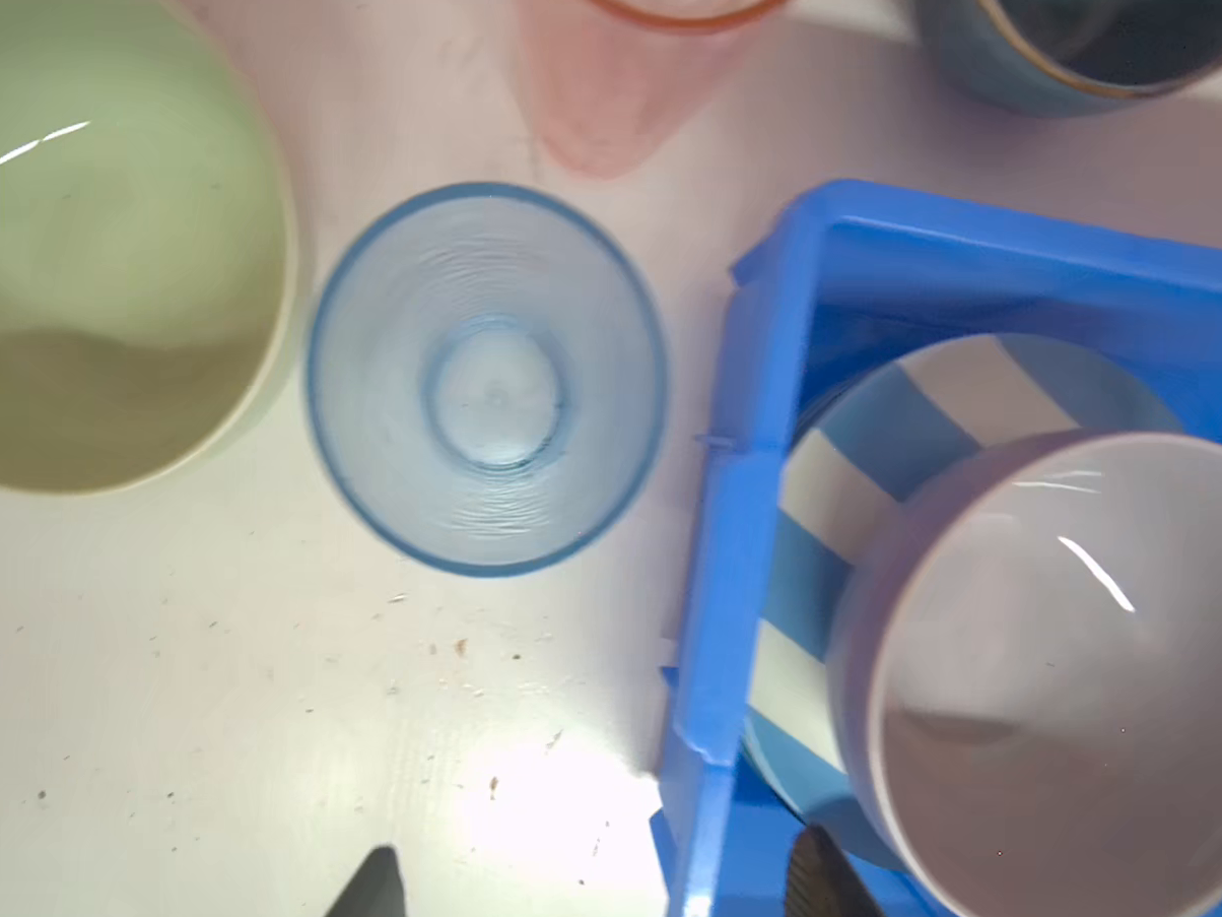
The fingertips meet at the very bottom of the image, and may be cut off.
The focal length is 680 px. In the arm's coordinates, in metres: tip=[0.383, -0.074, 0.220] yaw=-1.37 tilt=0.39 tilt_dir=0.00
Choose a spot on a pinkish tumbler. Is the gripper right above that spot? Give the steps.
Pinkish tumbler: pixel (637, 20)
Spot straight below the gripper: (509, 584)
Error right in the image ≈ 0.025 m
Error up in the image ≈ 0.145 m
Image right, in the arm's axes = (cos(yaw), sin(yaw)) = (cos(-1.37), sin(-1.37)) = (0.199, -0.980)
Image up, in the arm's axes = (-sin(yaw), cos(yaw)) = (0.980, 0.199)
Move = error right × image right + error up × image up = 0.025 × (0.199, -0.980) + 0.145 × (0.980, 0.199) = (0.147, 0.004) m
Target = tip + move = (0.383, -0.074) + (0.147, 0.004) = (0.530, -0.070) m
Distance to move = √(0.147² + 0.004²) = 0.147 m
Lined up (within 0.02 m)? 0.147 ≥ 0.02, so no
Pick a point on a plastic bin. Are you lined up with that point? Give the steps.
Plastic bin: pixel (724, 559)
Spot straight below the gripper: (509, 584)
Error right in the image ≈ 0.063 m
Error up in the image ≈ 0.025 m
Image right, in the arm's axes = (cos(yaw), sin(yaw)) = (cos(-1.37), sin(-1.37)) = (0.199, -0.980)
Image up, in the arm's axes = (-sin(yaw), cos(yaw)) = (0.980, 0.199)
Move = error right × image right + error up × image up = 0.063 × (0.199, -0.980) + 0.025 × (0.980, 0.199) = (0.037, -0.057) m
Target = tip + move = (0.383, -0.074) + (0.037, -0.057) = (0.420, -0.131) m
Distance to move = √(0.037² + (-0.057)²) = 0.068 m
Lined up (within 0.02 m)? 0.068 ≥ 0.02, so no
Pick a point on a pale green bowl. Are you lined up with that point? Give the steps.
Pale green bowl: pixel (34, 218)
Spot straight below the gripper: (509, 584)
Error right in the image ≈ -0.188 m
Error up in the image ≈ 0.142 m
Image right, in the arm's axes = (cos(yaw), sin(yaw)) = (cos(-1.37), sin(-1.37)) = (0.199, -0.980)
Image up, in the arm's axes = (-sin(yaw), cos(yaw)) = (0.980, 0.199)
Move = error right × image right + error up × image up = -0.188 × (0.199, -0.980) + 0.142 × (0.980, 0.199) = (0.102, 0.212) m
Target = tip + move = (0.383, -0.074) + (0.102, 0.212) = (0.485, 0.138) m
Distance to move = √(0.102² + 0.212²) = 0.235 m
Lined up (within 0.02 m)? 0.235 ≥ 0.02, so no
